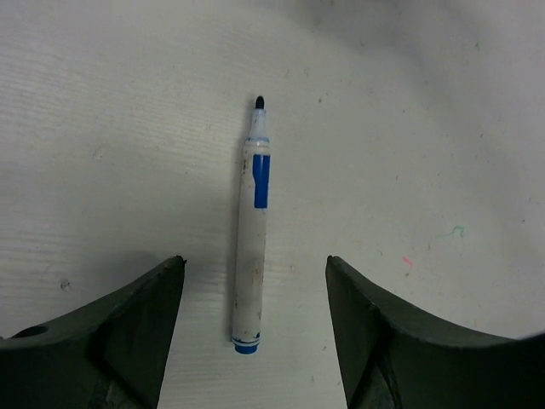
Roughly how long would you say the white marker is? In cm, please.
13.9 cm.
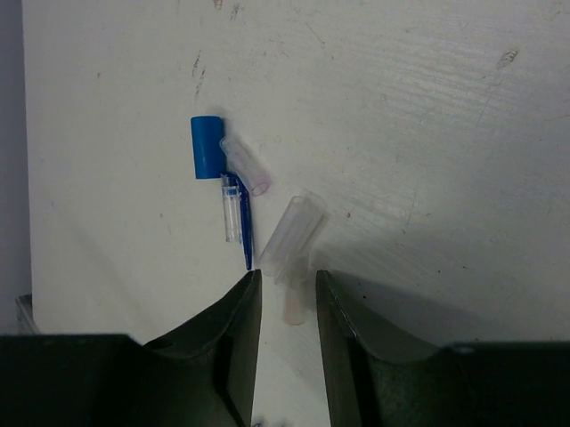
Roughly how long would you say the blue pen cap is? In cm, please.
3.0 cm.
